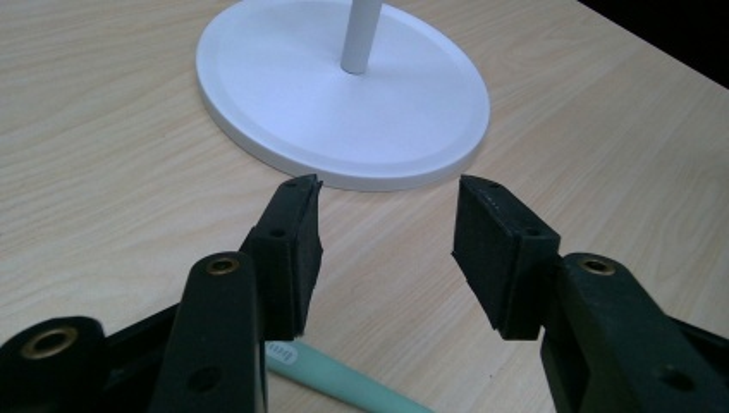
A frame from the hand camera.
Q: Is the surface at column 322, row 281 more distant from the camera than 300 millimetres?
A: no
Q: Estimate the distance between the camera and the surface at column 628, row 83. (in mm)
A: 374 millimetres
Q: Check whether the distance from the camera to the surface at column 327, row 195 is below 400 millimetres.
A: yes
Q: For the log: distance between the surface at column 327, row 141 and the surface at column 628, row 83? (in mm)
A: 338 millimetres
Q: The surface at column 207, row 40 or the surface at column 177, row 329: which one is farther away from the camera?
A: the surface at column 207, row 40
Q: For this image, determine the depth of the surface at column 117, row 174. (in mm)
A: 191 millimetres
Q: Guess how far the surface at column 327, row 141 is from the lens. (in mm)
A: 221 millimetres
